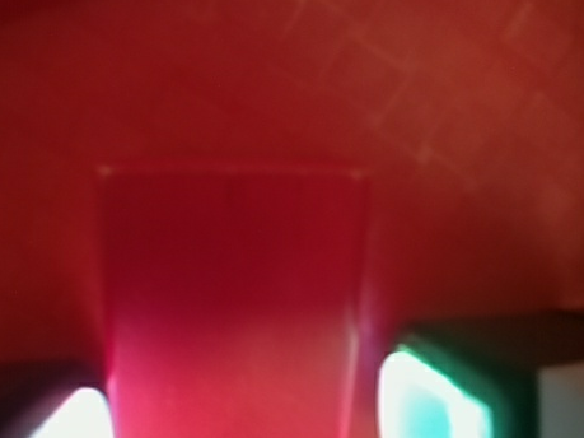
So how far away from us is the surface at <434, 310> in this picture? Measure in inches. 2.7 in
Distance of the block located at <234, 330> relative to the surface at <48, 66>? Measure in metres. 0.049 m
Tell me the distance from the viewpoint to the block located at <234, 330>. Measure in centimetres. 6.7 cm
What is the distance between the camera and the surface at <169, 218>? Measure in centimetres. 6.3 cm
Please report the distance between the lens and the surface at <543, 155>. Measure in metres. 0.072 m
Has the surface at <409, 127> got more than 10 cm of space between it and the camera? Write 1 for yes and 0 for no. 0
